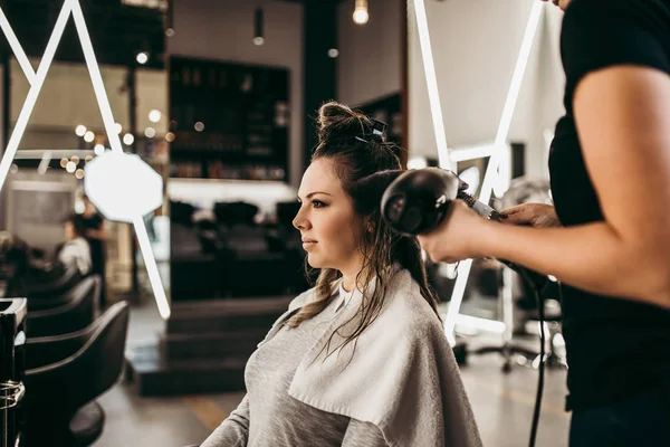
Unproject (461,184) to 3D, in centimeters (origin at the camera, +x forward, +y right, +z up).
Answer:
(99, 22, 7)

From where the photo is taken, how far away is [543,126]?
503 cm

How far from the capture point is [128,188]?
6.07 metres

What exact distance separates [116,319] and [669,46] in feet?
7.69

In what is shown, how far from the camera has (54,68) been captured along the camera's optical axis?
964 centimetres

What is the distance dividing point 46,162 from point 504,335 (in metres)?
9.15

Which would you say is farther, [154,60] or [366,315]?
[154,60]

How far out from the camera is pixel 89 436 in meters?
2.24

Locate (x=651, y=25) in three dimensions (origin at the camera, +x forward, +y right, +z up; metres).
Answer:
(0.67, 0.37, 0.23)

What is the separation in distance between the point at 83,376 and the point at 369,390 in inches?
61.8

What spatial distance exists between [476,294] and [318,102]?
3344 millimetres

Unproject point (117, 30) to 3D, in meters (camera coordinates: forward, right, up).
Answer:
(8.08, -3.03, 2.69)

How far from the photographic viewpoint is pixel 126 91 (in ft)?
31.0

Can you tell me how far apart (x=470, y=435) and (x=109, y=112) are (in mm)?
1626

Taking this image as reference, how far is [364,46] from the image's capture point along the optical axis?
7539mm

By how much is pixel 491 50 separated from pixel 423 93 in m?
2.22

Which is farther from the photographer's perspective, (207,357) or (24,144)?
(24,144)

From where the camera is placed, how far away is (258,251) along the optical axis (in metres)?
6.77

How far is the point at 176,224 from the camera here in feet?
21.1

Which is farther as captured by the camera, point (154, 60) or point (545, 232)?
point (154, 60)

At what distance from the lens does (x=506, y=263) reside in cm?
86

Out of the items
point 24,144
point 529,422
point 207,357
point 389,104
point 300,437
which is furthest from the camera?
point 24,144

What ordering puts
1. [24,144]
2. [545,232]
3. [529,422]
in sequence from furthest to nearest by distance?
[24,144]
[529,422]
[545,232]
